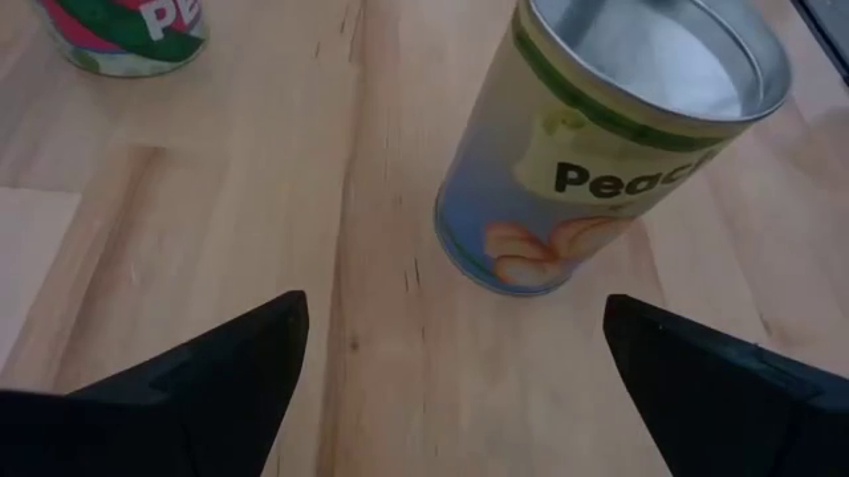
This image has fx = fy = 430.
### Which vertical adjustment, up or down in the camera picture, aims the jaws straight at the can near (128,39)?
up

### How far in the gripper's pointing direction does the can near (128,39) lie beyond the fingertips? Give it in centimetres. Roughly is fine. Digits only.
9

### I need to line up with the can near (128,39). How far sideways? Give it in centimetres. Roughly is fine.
13 left

